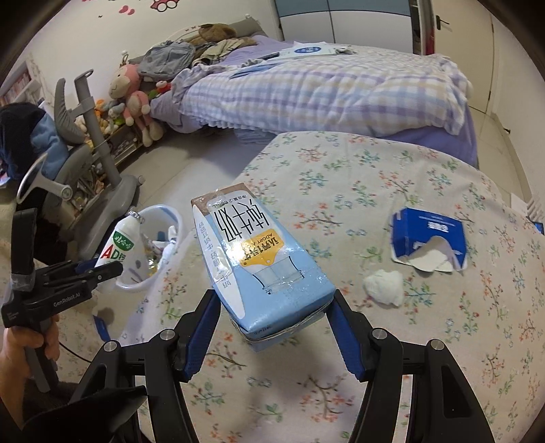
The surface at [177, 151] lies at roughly forty-seven inches from the camera.
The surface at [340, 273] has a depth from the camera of nine inches.
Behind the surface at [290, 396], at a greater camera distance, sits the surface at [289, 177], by six inches.
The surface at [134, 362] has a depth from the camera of two inches.
